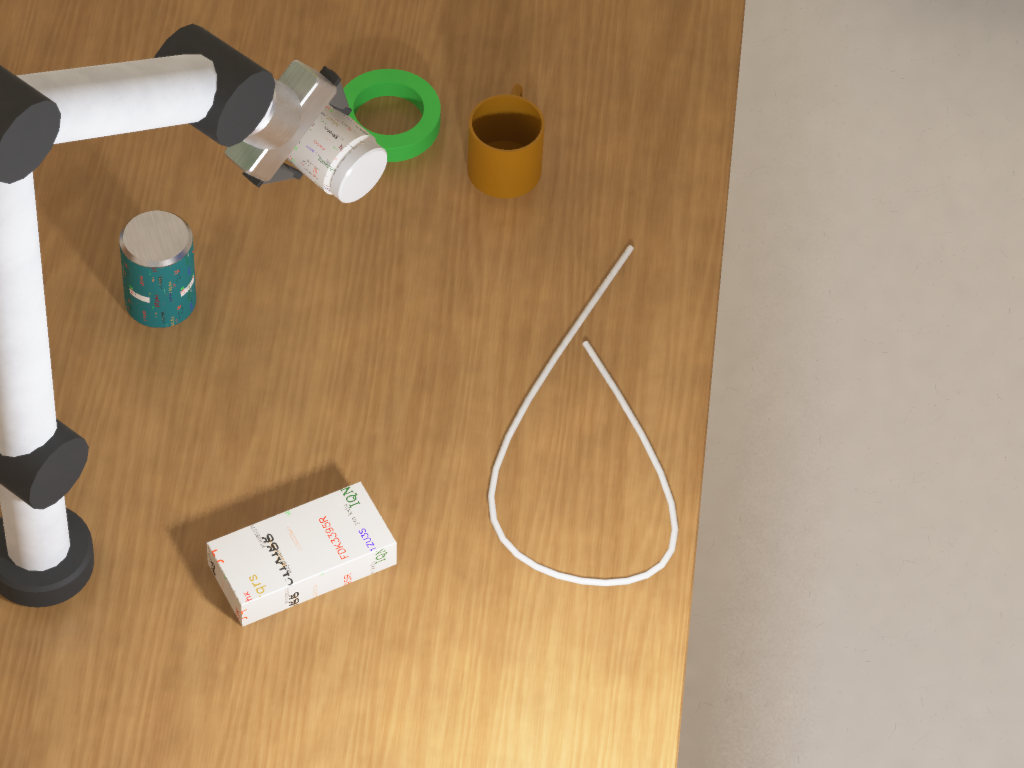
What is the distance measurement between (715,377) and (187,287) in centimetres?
121.0

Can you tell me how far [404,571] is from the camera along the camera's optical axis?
3.496 meters

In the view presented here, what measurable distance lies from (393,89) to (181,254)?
1.266 feet

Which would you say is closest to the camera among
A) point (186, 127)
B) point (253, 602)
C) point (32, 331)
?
point (32, 331)

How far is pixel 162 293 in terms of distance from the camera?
11.844ft

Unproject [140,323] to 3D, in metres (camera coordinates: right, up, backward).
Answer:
(-0.383, 0.062, -3.658)

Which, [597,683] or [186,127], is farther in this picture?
[186,127]

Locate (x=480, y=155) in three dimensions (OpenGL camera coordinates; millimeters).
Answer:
(-33, 241, -3738)

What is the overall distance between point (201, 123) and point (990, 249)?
1861mm

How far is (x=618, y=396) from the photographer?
362.3 centimetres

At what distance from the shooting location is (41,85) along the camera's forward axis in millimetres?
2976

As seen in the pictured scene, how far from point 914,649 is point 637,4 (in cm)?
96.8

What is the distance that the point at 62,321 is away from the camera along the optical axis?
3.662m

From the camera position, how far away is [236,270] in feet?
12.170

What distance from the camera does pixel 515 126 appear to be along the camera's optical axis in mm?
3799

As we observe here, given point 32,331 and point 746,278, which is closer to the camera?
point 32,331

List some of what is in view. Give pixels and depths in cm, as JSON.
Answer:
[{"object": "box", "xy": [301, 553], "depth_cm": 345.7}, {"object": "mug", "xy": [505, 145], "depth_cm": 381.7}]

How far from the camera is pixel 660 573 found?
3505mm
